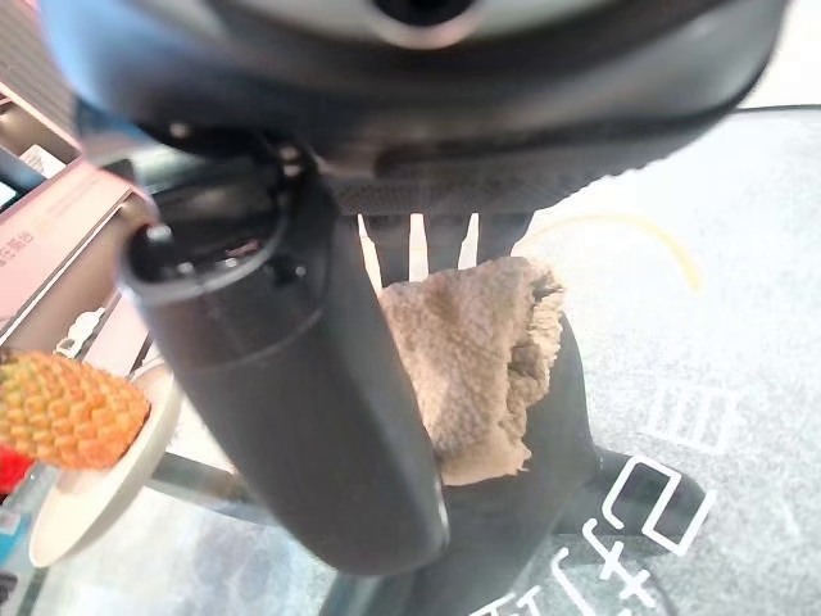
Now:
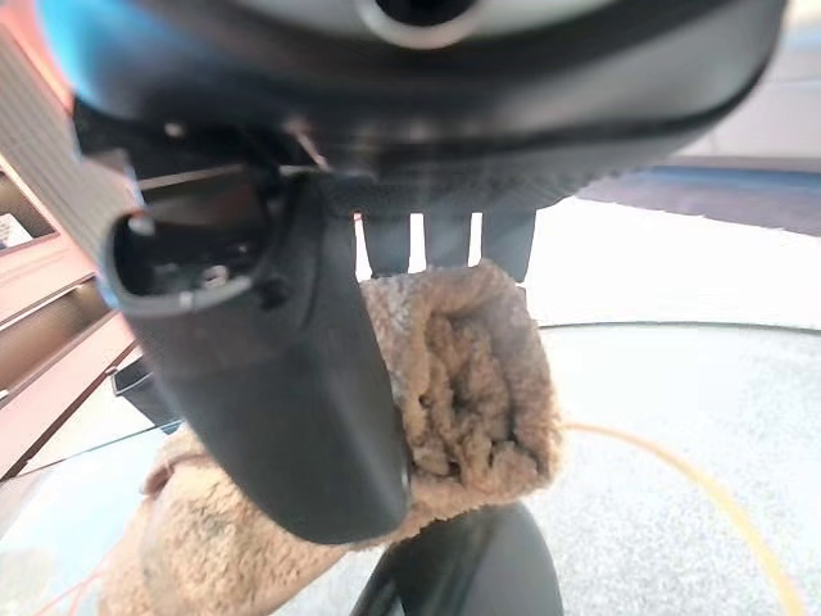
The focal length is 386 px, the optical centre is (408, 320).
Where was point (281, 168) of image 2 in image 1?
on the gripper
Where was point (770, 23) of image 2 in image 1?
on the gripper
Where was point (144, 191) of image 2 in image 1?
on the gripper
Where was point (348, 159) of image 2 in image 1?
on the gripper
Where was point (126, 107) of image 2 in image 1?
on the gripper
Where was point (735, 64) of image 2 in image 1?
on the gripper
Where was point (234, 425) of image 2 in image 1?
on the gripper
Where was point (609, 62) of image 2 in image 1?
on the gripper
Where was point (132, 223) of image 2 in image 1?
on the gripper
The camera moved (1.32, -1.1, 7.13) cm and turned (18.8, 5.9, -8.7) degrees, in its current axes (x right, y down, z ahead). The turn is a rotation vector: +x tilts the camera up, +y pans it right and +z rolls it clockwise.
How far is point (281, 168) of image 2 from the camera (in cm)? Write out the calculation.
Same point in image 1: it moves with the camera, so can't triangulate
Estimated depth ≈ 5.9 cm
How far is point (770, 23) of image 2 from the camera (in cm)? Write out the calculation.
Same point in image 1: it moves with the camera, so can't triangulate
Estimated depth ≈ 4.1 cm
